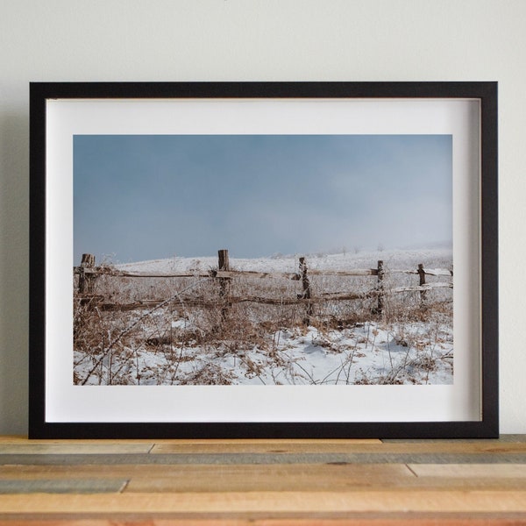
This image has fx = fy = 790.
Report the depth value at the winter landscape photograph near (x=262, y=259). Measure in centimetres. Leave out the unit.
74.7
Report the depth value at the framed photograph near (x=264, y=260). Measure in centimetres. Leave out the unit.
74.6
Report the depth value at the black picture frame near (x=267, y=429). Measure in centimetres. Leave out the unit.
73.3
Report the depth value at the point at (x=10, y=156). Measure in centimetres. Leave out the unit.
76.9
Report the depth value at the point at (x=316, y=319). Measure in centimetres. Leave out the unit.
74.9
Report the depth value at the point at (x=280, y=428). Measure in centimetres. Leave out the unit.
73.3
